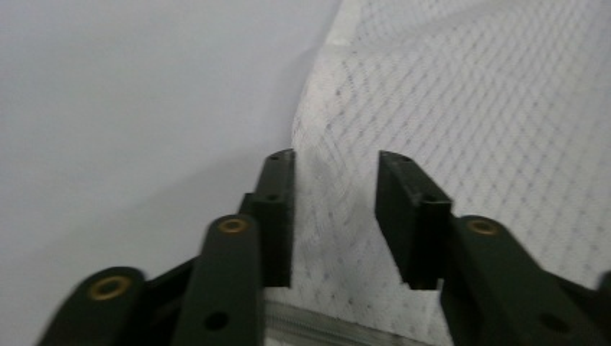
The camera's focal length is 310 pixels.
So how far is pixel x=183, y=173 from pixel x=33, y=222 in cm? The vector from pixel x=183, y=173 to pixel x=33, y=222 has a length of 4.9 centimetres.
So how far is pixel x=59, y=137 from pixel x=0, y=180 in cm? The vector from pixel x=59, y=137 to pixel x=0, y=180 has a length of 2.2 centimetres.
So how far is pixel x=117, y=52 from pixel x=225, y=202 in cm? The vector from pixel x=117, y=52 to pixel x=225, y=202 has a length of 7.6 centimetres.
